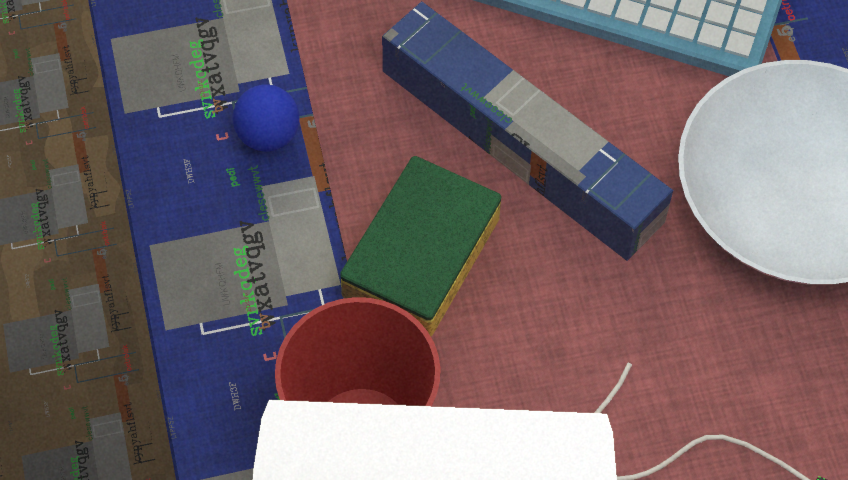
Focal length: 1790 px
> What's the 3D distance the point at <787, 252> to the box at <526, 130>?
approx 18.1 cm
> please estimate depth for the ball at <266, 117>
It's 113.0 cm away.
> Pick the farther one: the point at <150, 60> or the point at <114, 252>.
The farther one is the point at <114, 252>.
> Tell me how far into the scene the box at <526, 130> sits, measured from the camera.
The camera is 112.2 cm from the box at <526, 130>.
